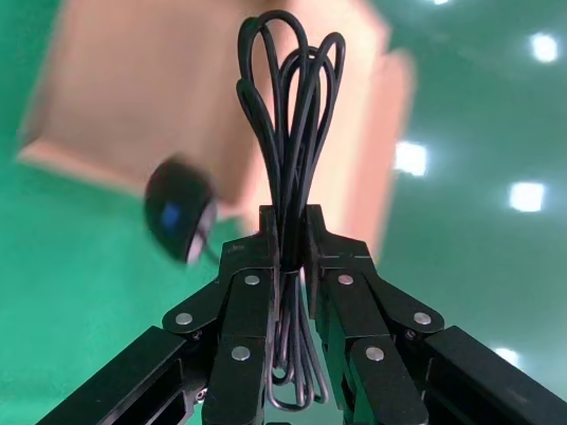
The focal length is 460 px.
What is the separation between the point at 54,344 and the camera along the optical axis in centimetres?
32.4

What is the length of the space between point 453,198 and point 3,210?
1.506 ft

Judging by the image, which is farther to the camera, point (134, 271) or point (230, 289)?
point (134, 271)

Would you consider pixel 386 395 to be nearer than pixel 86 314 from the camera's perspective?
Yes

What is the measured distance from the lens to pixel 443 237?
53.9 centimetres

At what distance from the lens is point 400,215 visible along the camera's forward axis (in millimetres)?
503

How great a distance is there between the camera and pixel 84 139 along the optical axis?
0.34 metres

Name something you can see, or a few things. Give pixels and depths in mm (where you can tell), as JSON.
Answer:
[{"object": "looped thin mouse cable", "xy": [291, 118]}, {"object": "box", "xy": [130, 87], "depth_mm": 353}]

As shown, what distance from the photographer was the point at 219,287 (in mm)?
113

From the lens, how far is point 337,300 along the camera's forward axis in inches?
4.14

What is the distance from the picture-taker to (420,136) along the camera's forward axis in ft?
1.71

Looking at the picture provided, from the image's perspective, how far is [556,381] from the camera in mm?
661

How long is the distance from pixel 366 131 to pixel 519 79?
0.914 feet

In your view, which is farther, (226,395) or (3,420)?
(3,420)

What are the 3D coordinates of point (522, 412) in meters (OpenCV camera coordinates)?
(0.040, 0.034, 0.078)

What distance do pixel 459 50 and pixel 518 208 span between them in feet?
0.72

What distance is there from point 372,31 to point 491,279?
1.101ft

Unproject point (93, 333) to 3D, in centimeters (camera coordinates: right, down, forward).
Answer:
(-14.3, 9.1, 33.8)
